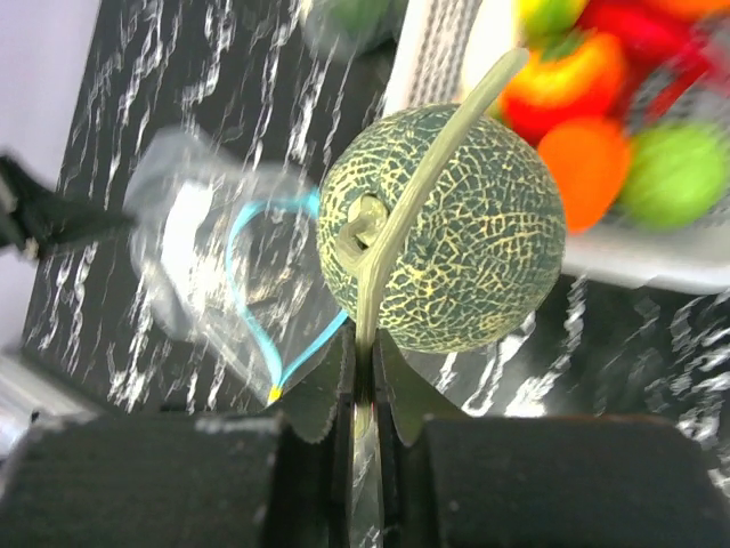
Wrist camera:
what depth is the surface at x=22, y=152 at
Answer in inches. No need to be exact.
approx. 25 inches

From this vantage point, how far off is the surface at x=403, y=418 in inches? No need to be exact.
approx. 3 inches

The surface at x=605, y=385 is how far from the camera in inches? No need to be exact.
approx. 15 inches

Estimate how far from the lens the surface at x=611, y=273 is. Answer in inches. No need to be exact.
approx. 11 inches

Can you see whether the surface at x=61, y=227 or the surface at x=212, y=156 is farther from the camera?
the surface at x=212, y=156

